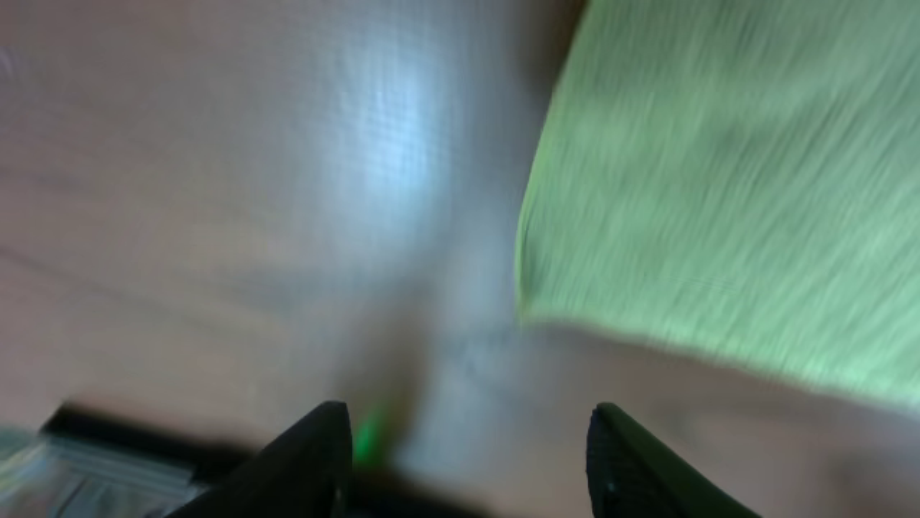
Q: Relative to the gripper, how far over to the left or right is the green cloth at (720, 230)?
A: Right by 9.1 cm
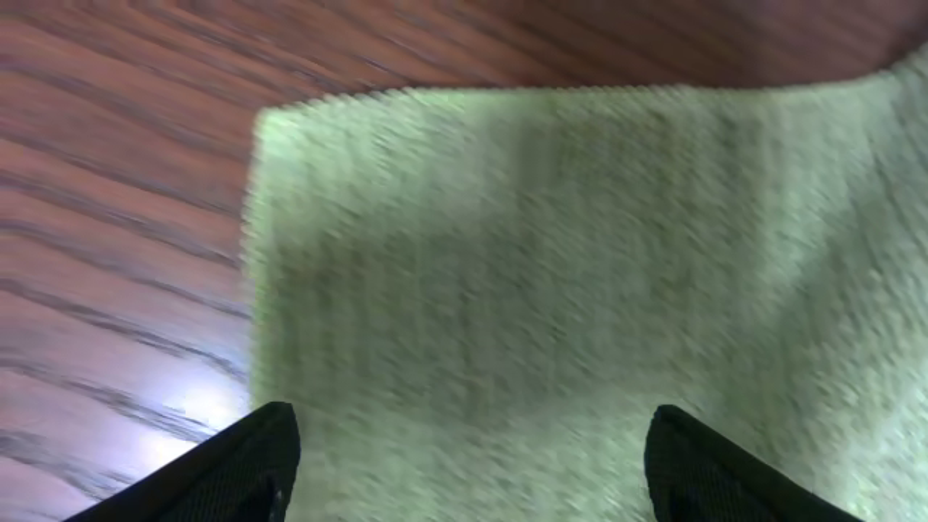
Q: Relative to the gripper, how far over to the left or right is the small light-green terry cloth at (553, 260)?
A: Right by 2.1 cm
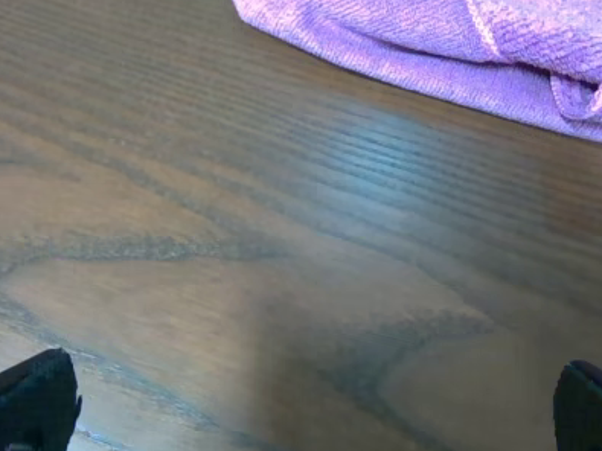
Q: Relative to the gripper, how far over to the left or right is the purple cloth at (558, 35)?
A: Right by 9.4 cm
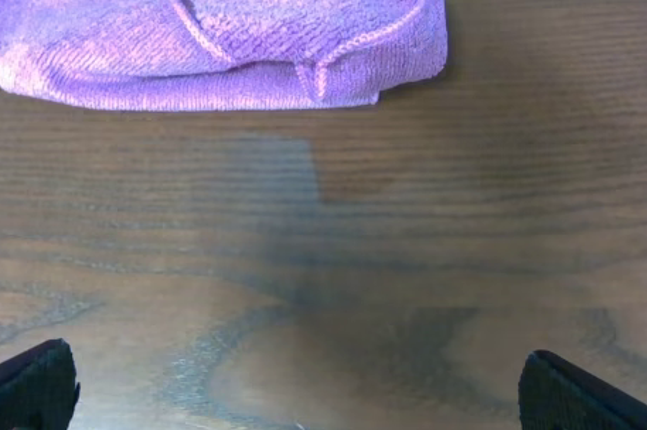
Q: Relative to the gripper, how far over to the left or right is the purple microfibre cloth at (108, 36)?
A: Left by 7.9 cm
